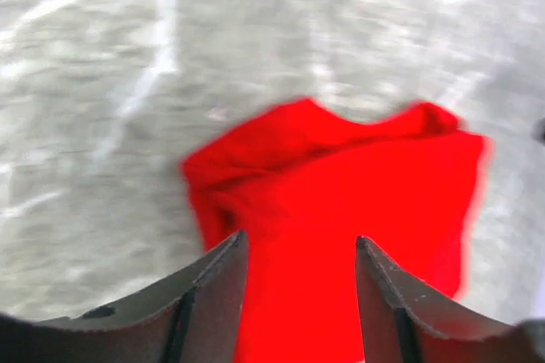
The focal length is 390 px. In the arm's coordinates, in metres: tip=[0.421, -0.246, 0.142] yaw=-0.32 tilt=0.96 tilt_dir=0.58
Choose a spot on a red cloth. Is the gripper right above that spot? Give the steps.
Red cloth: at (310, 179)
Going straight down, the gripper lands at: (178, 197)
Gap right in the picture ≈ 0.083 m
Gap up in the picture ≈ 0.008 m
Picture right, in the arm's axes = (cos(yaw), sin(yaw)) = (cos(-0.32), sin(-0.32)) = (0.949, -0.315)
Picture up, in the arm's axes = (-sin(yaw), cos(yaw)) = (0.315, 0.949)
Move = gap right * picture right + gap up * picture up = 0.083 * (0.949, -0.315) + 0.008 * (0.315, 0.949) = (0.081, -0.019) m
Target = tip + move = (0.421, -0.246) + (0.081, -0.019) = (0.502, -0.265) m
Length of the move = sqrt(0.081^2 + (-0.019)^2) = 0.083 m
Lined up (within 0.02 m)? 0.083 >= 0.02, so no
